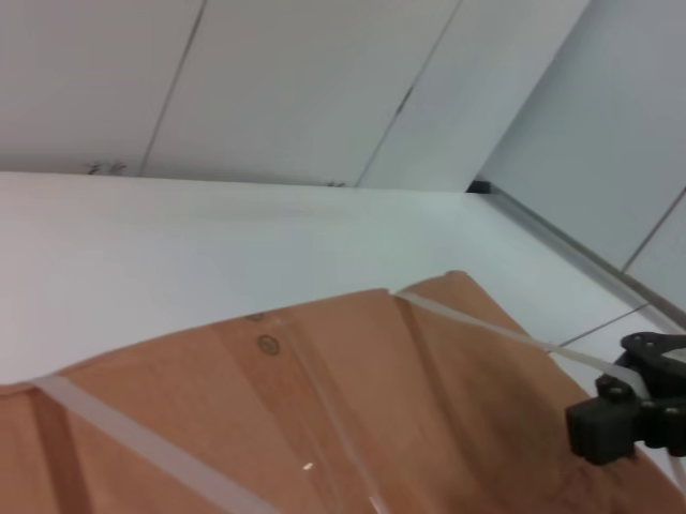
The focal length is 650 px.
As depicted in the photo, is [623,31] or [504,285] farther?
[623,31]

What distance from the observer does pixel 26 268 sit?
540 millimetres

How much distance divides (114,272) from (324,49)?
41.5cm

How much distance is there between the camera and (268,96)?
825 mm

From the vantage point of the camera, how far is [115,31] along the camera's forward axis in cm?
64.3

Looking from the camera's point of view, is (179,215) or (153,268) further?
(179,215)

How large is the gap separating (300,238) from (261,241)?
70 millimetres

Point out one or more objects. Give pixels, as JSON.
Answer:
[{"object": "box", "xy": [323, 427]}]

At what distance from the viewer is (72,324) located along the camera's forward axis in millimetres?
509

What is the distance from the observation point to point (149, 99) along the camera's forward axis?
0.718m

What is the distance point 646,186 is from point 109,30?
0.953 m

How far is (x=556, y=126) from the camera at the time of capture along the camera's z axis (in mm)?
1277

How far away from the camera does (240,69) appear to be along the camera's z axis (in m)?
0.768

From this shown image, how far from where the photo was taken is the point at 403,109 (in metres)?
1.027

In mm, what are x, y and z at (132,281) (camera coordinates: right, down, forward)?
(-183, 19, 590)

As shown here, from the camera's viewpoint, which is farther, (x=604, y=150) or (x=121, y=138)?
(x=604, y=150)

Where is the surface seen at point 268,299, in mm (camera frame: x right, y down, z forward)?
(-69, 41, 668)

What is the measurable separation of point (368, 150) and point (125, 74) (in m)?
0.446
